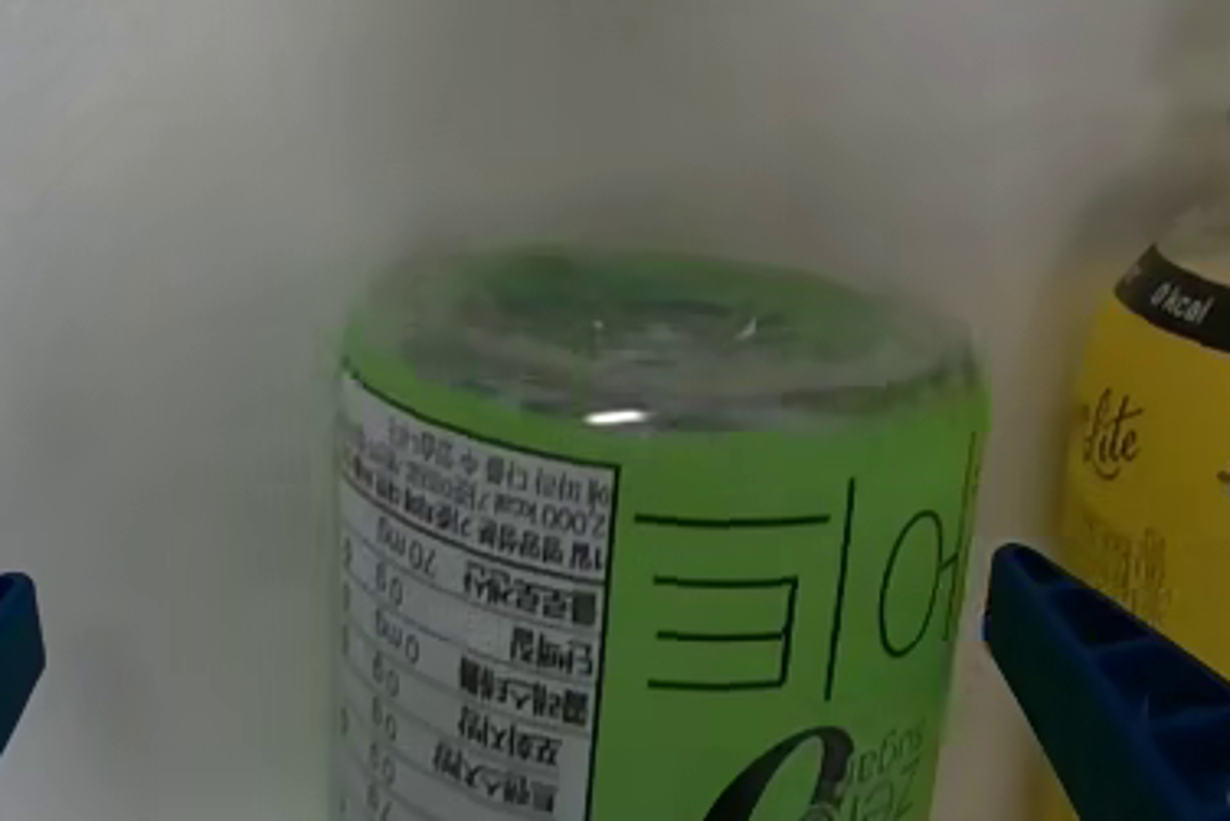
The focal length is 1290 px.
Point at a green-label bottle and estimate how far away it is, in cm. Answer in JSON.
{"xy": [636, 747], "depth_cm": 10.4}
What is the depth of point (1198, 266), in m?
0.148
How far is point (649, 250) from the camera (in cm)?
16.2
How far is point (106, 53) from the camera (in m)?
0.141
